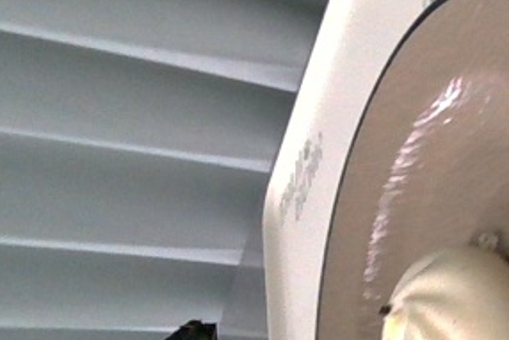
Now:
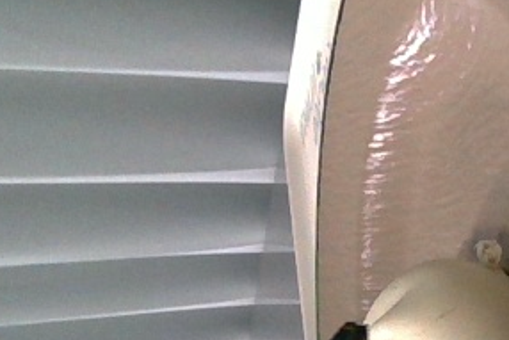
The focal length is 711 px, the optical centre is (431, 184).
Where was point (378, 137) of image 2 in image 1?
[392, 180]
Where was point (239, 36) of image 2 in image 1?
[229, 125]
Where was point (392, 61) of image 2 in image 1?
[415, 123]
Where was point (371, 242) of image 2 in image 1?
[379, 265]
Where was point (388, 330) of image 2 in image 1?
[422, 280]
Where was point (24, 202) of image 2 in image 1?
out of view
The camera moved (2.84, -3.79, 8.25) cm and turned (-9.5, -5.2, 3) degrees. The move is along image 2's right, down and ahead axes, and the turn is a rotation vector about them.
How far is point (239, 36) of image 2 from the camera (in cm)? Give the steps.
Same point in image 1: (229, 125)
Lens distortion: small
Corrected for the turn = (229, 125) rotated by (9.5, 5.2, -3) degrees = (287, 15)
Disparity in x = 287 - 239 = 48 px
Pixels from centre = 287 - 431 = -144 px
Depth = (focal length * move right - pixels from centre * move ahead) / disparity = (711 * 2.84 - (-144) * 8.25) / 48 = (2019.24 - (-1188)) / 48 = 3207.24 / 48 = 66.8 cm
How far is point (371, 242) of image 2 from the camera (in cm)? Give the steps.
Same point in image 1: (379, 265)
Lens distortion: small
Corrected for the turn = (379, 265) rotated by (9.5, 5.2, -3) degrees = (445, 148)
Disparity in y = 148 - 242 = -94 px
Pixels from centre = 148 - 184 = -36 px
Depth = (focal length * move down - pixels from centre * move ahead) / disparity = (711 * (-3.79) - (-36) * 8.25) / (-94) = (-2694.69 - (-297)) / (-94) = -2397.69 / (-94) = 25.5 cm
